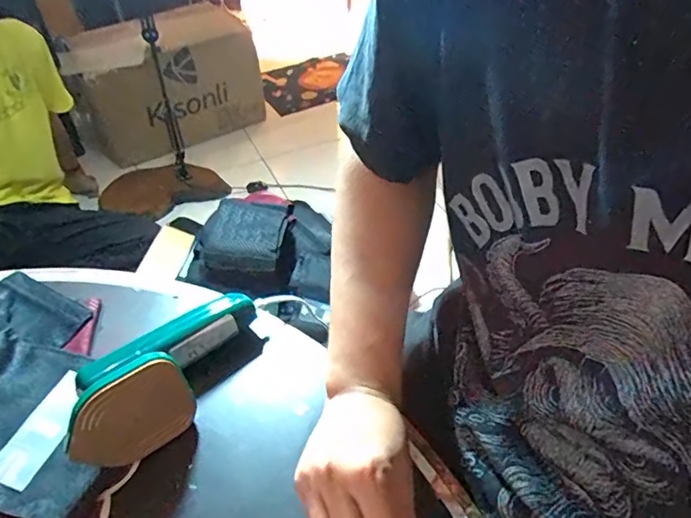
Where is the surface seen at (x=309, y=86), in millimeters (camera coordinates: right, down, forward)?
(-142, -688, 2041)

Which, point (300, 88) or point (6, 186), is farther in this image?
point (300, 88)

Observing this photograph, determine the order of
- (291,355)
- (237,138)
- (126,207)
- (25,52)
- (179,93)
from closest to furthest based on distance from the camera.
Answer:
1. (291,355)
2. (25,52)
3. (126,207)
4. (179,93)
5. (237,138)

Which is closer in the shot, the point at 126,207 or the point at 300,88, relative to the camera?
the point at 126,207

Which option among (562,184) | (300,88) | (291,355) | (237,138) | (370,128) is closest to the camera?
(562,184)

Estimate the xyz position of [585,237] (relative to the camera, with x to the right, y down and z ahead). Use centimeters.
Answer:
(11.9, -1.1, 25.4)

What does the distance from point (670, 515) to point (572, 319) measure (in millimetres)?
117

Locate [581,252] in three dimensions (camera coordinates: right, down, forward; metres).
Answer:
(0.121, -0.004, 0.262)

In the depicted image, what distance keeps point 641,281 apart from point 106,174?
1.74 m

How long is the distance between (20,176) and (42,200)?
0.17 m

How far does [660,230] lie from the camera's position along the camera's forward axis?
215 millimetres

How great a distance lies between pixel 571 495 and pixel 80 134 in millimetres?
1711

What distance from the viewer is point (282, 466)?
42.5 centimetres

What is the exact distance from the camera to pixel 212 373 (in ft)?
1.55

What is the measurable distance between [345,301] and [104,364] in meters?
0.22

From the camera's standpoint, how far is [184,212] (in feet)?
4.93

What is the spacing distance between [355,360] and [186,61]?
4.865 ft

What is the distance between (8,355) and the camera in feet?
1.60

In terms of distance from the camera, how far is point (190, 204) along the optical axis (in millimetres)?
1515

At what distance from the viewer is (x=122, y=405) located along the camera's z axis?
1.305ft

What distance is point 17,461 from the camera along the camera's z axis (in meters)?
0.42

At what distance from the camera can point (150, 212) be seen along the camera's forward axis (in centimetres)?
144.3
